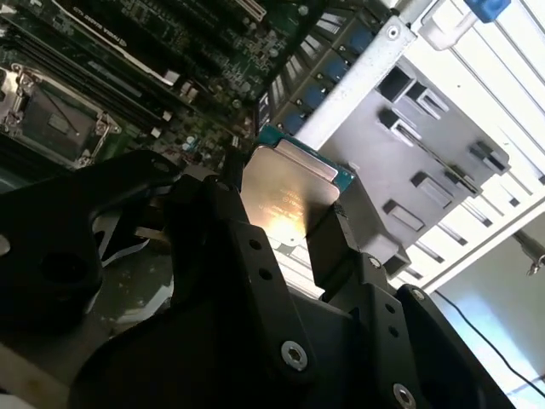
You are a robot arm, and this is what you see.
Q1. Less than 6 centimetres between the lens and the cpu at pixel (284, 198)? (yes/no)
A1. no

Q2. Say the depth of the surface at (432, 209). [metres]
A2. Roughly 0.419 metres from the viewpoint.

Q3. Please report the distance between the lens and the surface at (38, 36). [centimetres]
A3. The surface at (38, 36) sits about 28.8 centimetres away.

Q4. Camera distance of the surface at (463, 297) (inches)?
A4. About 25.7 inches.

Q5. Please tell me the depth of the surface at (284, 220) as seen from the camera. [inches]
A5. Its depth is about 5.9 inches.

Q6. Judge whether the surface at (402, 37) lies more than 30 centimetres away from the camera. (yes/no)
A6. no

